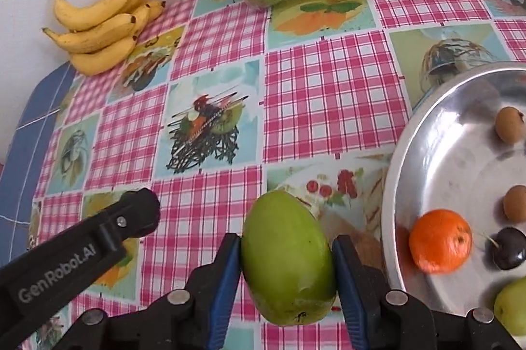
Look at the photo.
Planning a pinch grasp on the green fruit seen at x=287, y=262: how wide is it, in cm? About 3.5 centimetres.
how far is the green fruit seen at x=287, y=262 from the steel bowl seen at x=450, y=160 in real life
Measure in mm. About 156 millimetres.
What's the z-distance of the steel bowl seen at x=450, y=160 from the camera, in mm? About 193 millimetres.
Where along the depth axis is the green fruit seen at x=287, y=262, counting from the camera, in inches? About 4.0 inches.
